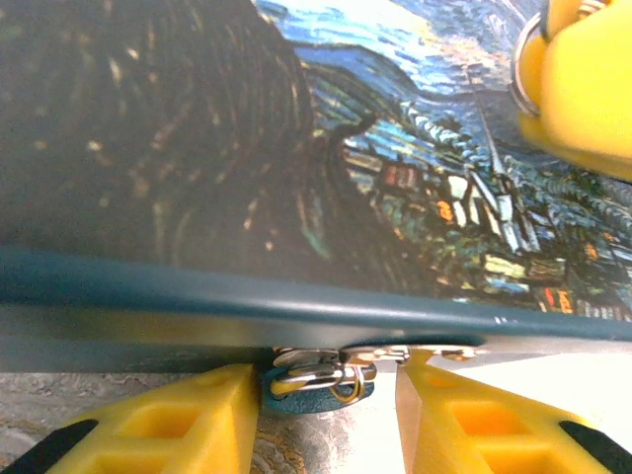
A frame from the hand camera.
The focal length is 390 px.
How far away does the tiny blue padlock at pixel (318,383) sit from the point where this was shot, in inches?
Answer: Roughly 3.5 inches.
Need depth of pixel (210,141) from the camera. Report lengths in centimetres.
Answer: Roughly 5.3 centimetres.
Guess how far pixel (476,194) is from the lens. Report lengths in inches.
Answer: Roughly 2.9 inches.
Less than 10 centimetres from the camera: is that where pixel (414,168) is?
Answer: Yes.
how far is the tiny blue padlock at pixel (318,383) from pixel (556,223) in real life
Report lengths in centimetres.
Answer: Roughly 6.2 centimetres.
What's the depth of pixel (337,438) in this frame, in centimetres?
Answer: Roughly 11.0 centimetres.
